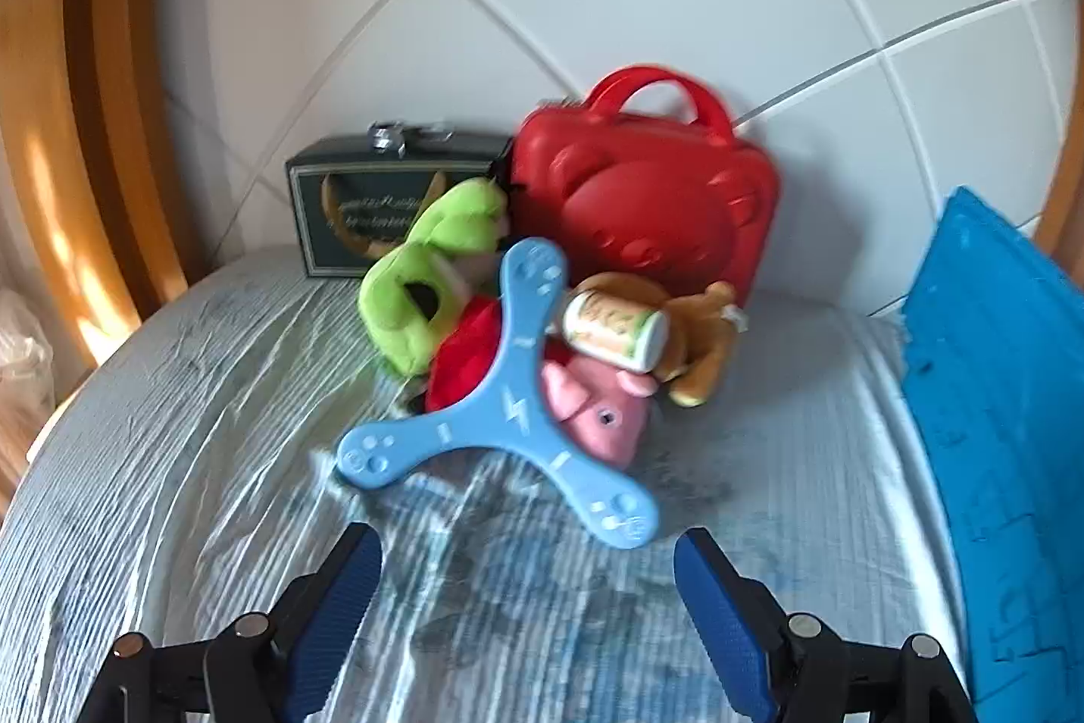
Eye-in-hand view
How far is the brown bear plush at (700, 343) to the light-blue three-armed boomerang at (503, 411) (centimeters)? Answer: 17.6 centimeters.
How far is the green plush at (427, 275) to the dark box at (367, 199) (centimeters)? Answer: 19.6 centimeters.
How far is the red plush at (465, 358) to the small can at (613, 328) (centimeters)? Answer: 12.0 centimeters.
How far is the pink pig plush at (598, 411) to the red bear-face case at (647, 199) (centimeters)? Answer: 22.5 centimeters.
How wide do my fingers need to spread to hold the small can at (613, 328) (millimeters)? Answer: 51 millimeters.
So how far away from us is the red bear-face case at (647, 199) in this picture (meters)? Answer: 0.408 meters.
